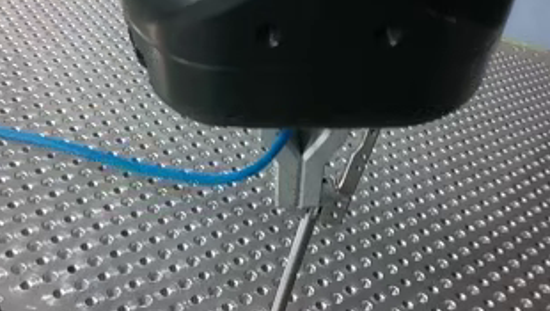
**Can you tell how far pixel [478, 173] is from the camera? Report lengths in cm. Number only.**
52.7

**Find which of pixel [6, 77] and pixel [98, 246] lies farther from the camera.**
pixel [6, 77]

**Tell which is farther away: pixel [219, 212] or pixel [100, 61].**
pixel [100, 61]

